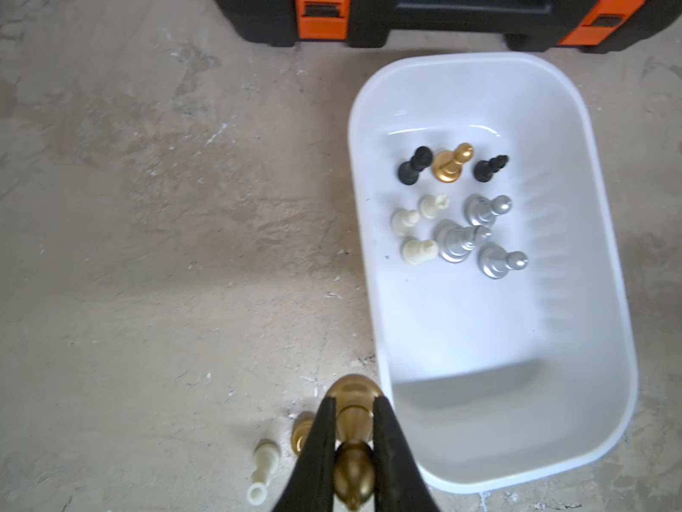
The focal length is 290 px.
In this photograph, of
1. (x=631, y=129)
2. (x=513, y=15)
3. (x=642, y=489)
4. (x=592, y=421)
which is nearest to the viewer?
(x=592, y=421)

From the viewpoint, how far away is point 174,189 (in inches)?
8.93

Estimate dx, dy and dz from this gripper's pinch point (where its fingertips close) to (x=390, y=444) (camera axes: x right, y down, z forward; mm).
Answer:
(7, -5, -24)

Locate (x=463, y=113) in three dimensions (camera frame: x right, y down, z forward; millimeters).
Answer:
(101, -110, 228)

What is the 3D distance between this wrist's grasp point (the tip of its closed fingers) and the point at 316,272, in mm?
140

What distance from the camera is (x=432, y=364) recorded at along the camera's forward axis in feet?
0.743

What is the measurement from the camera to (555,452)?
0.170m

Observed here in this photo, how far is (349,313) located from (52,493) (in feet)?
0.751

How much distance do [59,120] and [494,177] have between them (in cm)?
34.6

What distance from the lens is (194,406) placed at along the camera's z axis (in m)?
0.216

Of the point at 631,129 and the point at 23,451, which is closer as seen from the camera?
the point at 23,451

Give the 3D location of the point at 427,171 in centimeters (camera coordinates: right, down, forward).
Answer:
(7.3, -6.7, 23.6)

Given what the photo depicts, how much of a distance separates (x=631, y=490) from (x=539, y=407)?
0.130m

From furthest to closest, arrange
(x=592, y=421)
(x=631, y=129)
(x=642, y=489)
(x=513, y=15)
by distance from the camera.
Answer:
(x=631, y=129), (x=642, y=489), (x=513, y=15), (x=592, y=421)

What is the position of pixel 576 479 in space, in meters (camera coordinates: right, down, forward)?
(0.196, 0.174, 0.230)

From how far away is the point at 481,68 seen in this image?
18.4 centimetres

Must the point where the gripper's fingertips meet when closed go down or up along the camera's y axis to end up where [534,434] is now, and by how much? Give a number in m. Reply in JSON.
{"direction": "down", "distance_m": 0.063}

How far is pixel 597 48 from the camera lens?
24.2 cm

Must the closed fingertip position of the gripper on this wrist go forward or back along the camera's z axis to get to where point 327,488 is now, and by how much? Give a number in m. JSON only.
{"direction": "back", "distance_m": 0.033}

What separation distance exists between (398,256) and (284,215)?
0.317 feet

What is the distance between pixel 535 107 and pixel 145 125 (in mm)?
296

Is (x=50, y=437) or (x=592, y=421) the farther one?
(x=50, y=437)

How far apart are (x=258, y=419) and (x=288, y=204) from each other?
0.503 feet

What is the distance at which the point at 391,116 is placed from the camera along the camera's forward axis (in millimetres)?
219

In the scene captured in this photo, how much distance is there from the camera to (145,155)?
8.95 inches

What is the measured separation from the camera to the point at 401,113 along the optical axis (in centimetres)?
21.9
